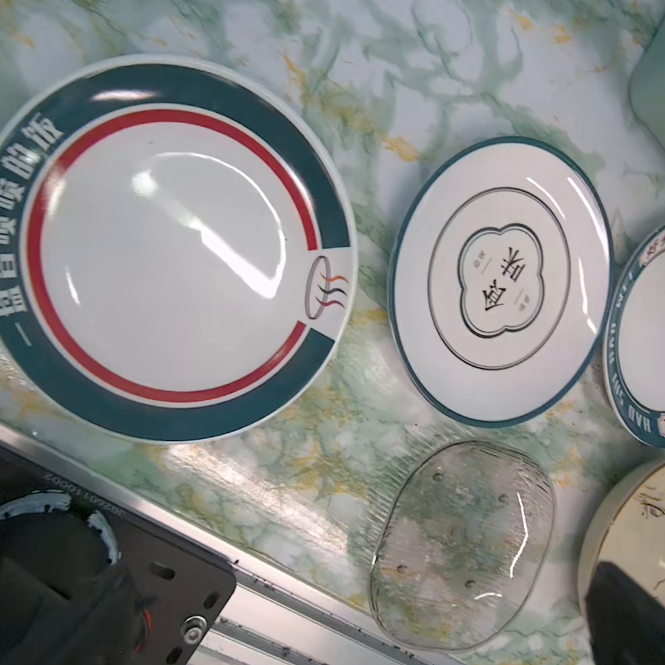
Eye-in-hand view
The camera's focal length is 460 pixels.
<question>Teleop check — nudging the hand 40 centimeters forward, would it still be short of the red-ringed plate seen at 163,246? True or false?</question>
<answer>False</answer>
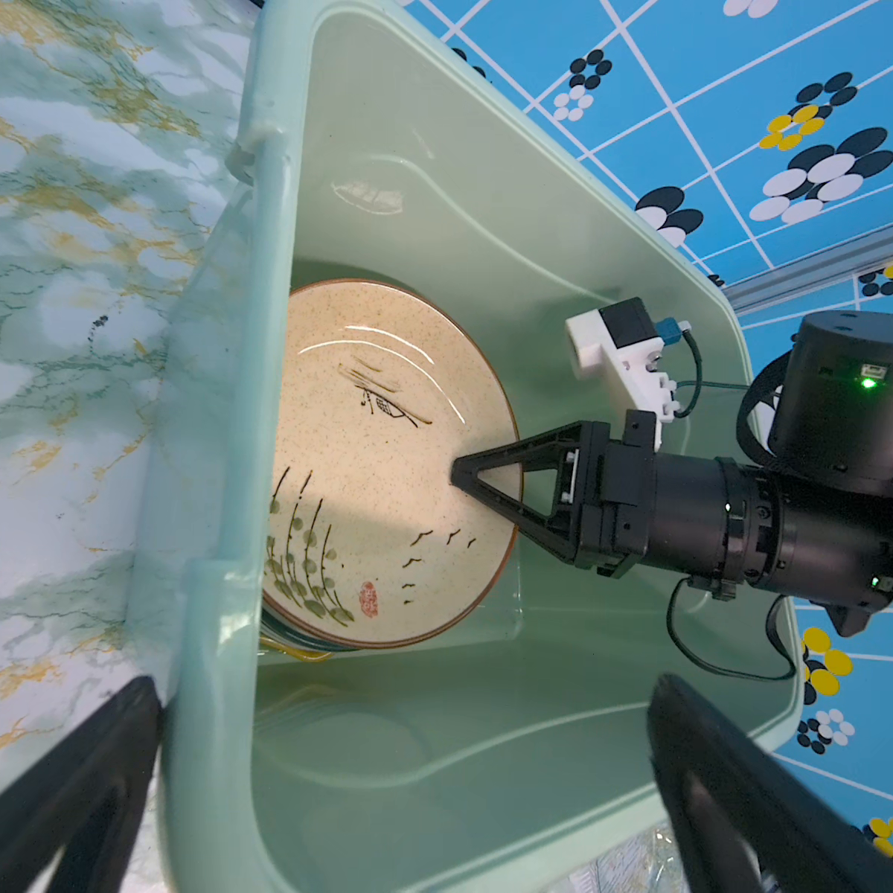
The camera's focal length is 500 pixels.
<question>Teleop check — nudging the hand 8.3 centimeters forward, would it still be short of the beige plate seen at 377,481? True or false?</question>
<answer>True</answer>
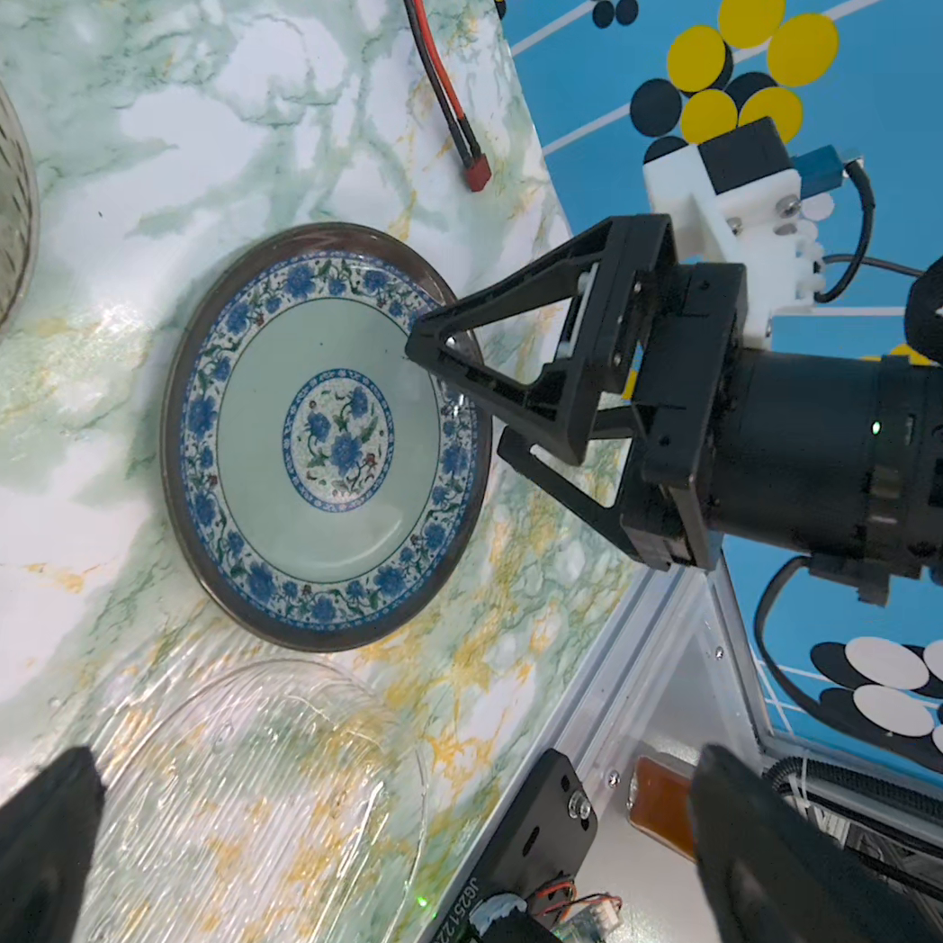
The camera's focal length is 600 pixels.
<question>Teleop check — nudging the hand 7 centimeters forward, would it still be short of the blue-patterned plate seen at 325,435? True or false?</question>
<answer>True</answer>
